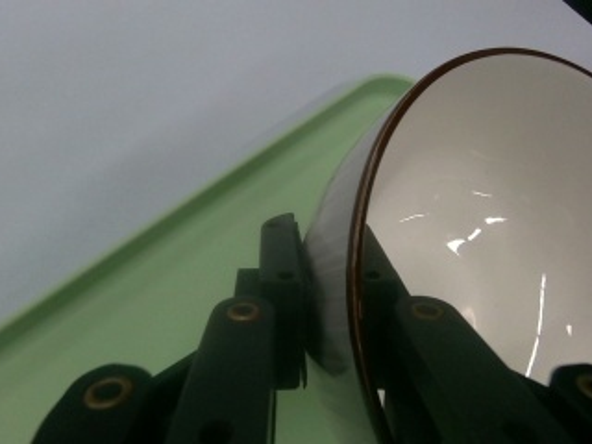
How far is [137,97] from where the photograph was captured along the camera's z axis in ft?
0.598

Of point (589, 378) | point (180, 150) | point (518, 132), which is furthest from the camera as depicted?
point (180, 150)

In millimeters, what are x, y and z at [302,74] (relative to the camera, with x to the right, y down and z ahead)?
(3, -80, 219)

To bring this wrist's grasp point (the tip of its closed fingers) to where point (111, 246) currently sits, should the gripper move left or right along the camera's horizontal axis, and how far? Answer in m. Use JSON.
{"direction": "left", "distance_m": 0.072}

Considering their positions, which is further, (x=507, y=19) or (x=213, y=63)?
(x=507, y=19)

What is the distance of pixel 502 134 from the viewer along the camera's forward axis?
0.384ft

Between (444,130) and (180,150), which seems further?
(180,150)

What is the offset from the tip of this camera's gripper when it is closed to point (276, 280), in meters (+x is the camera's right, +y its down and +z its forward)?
(-0.007, 0.004, -0.037)

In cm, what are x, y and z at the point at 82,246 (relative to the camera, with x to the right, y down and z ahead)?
(-8.3, 1.0, 15.1)

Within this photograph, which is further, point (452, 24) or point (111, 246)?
point (452, 24)

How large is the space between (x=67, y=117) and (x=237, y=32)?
0.101 meters

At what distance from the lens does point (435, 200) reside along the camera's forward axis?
0.137 meters

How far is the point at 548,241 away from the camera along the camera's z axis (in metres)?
0.137

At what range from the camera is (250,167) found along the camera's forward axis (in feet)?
0.595

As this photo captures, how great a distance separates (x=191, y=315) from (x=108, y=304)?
0.031m

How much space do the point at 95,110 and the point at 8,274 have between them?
3.08 inches

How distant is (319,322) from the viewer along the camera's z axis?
3.15 inches

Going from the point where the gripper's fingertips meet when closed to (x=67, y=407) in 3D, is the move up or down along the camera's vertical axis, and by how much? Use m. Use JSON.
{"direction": "down", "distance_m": 0.018}

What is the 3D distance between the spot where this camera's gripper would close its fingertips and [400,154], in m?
0.040

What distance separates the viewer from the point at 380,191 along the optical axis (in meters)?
0.133

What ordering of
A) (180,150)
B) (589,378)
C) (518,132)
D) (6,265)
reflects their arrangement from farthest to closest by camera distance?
(180,150) > (6,265) > (518,132) > (589,378)

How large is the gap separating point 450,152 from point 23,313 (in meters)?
0.148

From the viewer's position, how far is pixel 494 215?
140mm

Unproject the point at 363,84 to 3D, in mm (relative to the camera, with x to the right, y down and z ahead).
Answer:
(37, -76, 223)

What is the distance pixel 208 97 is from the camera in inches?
7.66

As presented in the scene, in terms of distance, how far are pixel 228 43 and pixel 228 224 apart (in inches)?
4.11

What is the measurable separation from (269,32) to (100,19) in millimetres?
87
